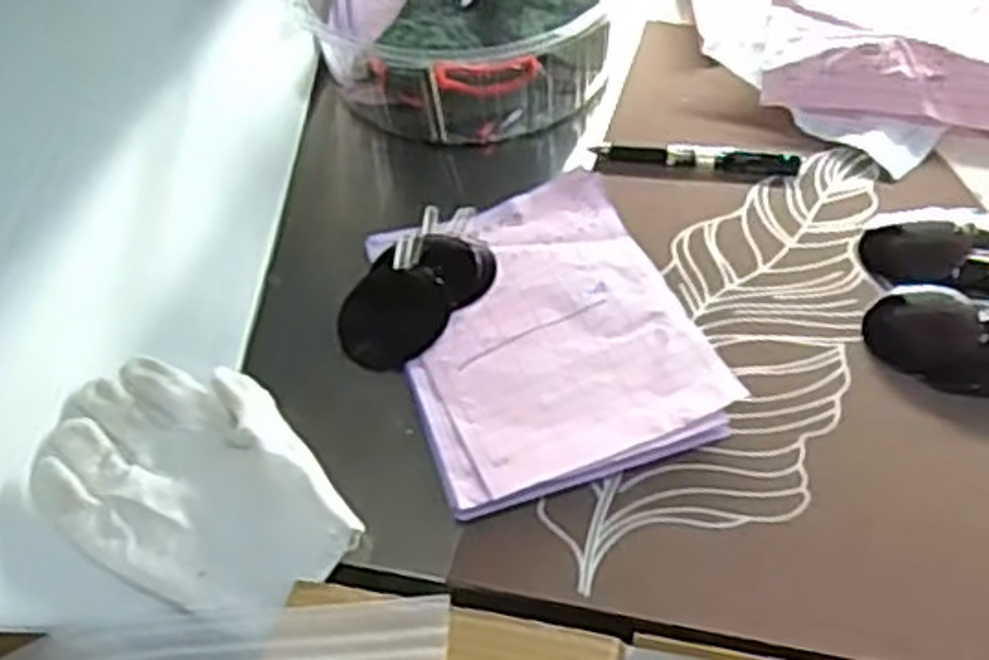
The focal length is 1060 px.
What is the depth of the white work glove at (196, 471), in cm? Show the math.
Edges: (93, 379), (310, 582)
Physical size ~ 14.9 cm
Size in pixels = sqrt((310 - 93)**2 + (582 - 379)**2) = 297 px
Depth = focal length * physical size / size in pixels = 1060 * 14.9 / 297 = 53.2 cm
